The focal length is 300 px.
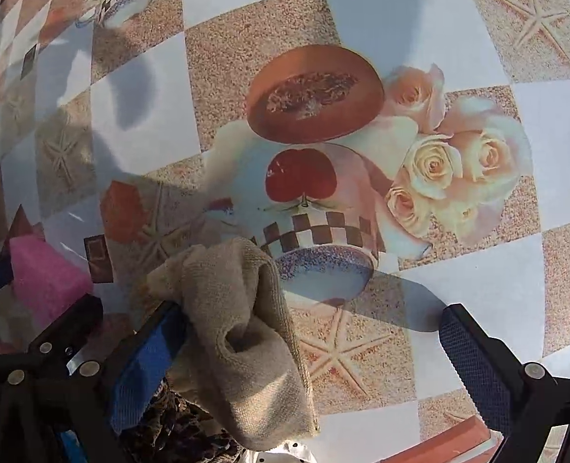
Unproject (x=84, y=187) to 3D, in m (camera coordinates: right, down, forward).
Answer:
(-0.109, -0.022, 0.138)

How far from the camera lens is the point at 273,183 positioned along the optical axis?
11.5cm

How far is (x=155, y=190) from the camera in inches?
5.00

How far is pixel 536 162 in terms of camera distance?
3.52 inches

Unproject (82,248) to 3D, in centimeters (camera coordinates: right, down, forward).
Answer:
(-11.5, 1.1, 14.4)

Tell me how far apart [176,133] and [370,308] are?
0.109 metres

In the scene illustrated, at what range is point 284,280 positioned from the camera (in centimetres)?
11.9

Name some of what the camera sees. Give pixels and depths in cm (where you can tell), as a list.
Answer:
- leopard-print fabric (180, 442)
- pink sponge (44, 275)
- beige cloth (243, 333): 10.0 cm

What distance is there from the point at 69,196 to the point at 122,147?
5.1cm

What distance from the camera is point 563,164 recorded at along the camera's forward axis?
0.085m

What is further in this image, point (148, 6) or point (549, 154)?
point (148, 6)

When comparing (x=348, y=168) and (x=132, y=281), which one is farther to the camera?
(x=132, y=281)

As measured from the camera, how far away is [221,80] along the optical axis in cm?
11.4

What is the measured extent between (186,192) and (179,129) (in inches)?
1.09

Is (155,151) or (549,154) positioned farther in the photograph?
(155,151)

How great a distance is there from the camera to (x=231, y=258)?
0.342 feet

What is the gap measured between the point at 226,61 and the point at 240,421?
0.453 ft

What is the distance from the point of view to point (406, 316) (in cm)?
11.0
